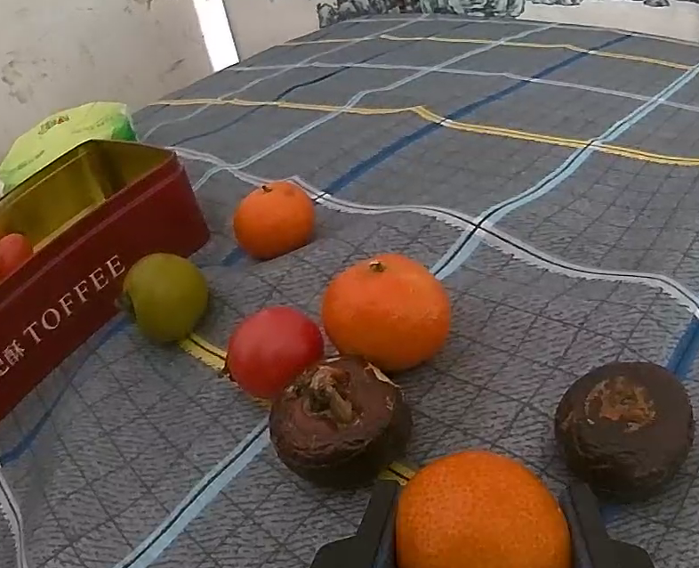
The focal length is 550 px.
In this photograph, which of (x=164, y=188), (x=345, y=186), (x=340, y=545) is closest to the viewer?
(x=340, y=545)

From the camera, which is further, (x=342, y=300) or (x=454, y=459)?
(x=342, y=300)

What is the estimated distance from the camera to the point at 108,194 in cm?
39.7

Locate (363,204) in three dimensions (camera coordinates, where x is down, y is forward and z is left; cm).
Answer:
(-4.1, 27.9, -0.6)

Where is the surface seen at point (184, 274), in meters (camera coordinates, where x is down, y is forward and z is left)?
(-0.005, 0.218, 0.068)

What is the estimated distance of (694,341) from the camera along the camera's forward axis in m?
0.154

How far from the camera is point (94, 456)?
7.21 inches

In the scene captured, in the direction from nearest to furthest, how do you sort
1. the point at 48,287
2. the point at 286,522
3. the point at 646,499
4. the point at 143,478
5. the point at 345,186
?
the point at 646,499 → the point at 286,522 → the point at 143,478 → the point at 48,287 → the point at 345,186

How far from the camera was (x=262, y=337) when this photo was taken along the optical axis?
0.171 meters

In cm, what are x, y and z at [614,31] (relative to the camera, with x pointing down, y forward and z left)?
(-29.3, 51.4, -27.4)

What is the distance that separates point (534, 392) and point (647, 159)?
0.579 ft

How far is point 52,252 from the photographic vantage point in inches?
9.03

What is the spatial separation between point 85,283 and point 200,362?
0.086 metres

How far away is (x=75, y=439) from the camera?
0.634 ft

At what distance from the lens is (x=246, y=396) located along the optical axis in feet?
0.615

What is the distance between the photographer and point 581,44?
18.83 inches

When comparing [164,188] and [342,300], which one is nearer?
[342,300]

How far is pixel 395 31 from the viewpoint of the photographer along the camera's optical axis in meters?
0.659

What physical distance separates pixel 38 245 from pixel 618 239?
0.390 metres

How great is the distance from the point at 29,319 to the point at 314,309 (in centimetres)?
14.0

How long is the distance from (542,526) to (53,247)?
0.233m

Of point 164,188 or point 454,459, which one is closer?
point 454,459

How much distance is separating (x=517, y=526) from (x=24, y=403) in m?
0.236
